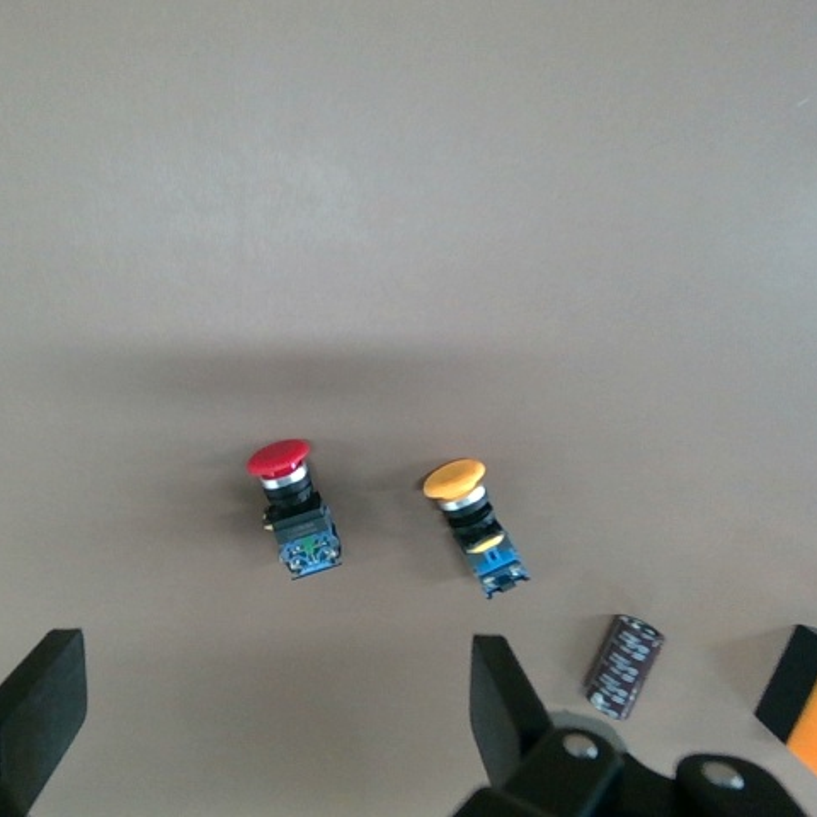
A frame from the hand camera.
To fix the centring error on the small dark cylinder at <623, 666>, should the camera be rotated left or right?
Right
What sign is the small dark cylinder at <623, 666>'s horizontal offset from centre if rightward counts as positive, negative or positive?
Positive
